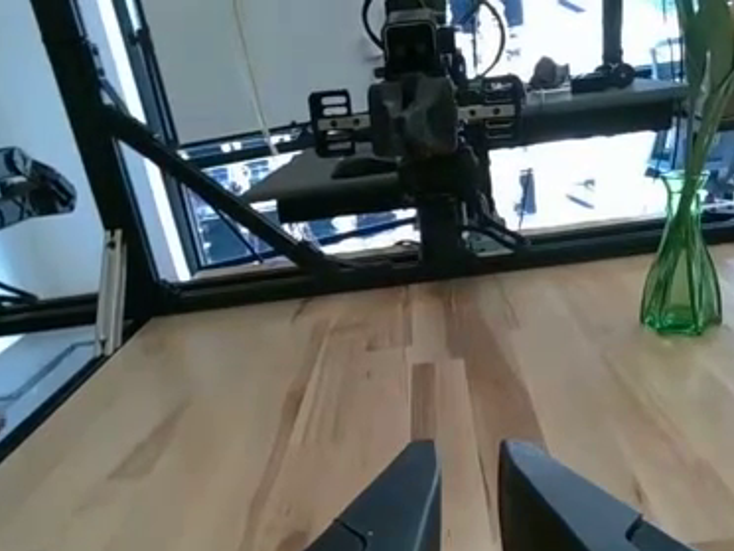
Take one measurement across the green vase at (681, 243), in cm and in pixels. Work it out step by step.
Physical size ≈ 13.1 cm
Edges: (681, 172), (681, 334)
Size in pixels = 334 − 172 = 162 px
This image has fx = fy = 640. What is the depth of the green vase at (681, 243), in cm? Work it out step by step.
Distance = focal length × physical size / size in pixels = 640 × 13.1 / 162 = 51.8 cm
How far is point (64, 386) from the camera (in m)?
0.599
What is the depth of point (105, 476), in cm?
44.5
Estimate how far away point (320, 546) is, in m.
0.068
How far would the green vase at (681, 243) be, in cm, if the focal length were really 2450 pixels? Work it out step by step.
Distance = focal length × physical size / size in pixels = 2450 × 13.1 / 162 = 198.1 cm
